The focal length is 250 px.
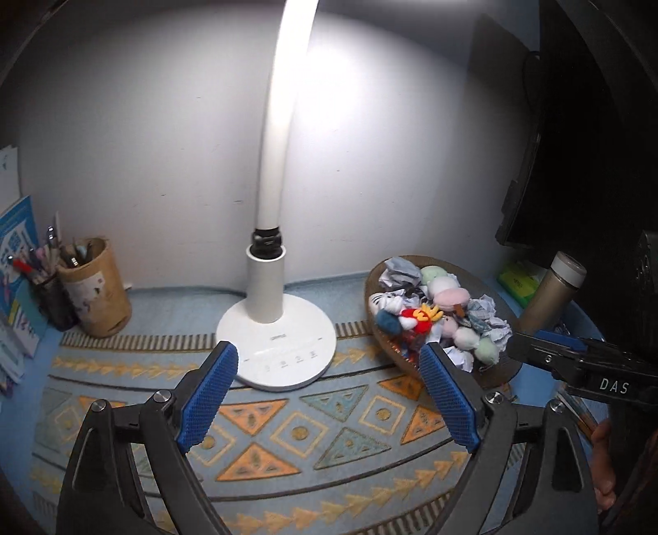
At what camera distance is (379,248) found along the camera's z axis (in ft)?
1.362

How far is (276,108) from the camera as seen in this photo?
0.186 m

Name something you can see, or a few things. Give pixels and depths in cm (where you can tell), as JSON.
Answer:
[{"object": "tan pen holder", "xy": [95, 288]}, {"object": "white desk lamp", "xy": [276, 342], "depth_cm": 30.7}]

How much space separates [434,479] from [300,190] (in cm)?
39.2

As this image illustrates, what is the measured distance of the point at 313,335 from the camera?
32.6 cm

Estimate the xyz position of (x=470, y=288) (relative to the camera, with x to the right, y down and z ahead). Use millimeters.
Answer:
(265, 25, 411)

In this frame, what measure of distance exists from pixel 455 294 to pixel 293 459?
282 mm

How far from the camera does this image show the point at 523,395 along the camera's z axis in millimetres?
283

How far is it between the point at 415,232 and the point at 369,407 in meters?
0.292

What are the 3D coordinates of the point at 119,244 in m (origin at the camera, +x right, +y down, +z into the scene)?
(-0.306, -0.045, 0.280)

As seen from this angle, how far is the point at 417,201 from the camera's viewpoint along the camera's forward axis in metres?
0.379

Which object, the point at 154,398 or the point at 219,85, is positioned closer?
the point at 154,398

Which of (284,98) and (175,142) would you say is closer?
(284,98)

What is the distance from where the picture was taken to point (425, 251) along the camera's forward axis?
1.469ft

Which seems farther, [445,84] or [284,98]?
[445,84]

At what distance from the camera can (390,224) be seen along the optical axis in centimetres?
39.3

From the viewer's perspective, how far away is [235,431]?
217mm

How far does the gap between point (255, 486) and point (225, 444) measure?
55mm
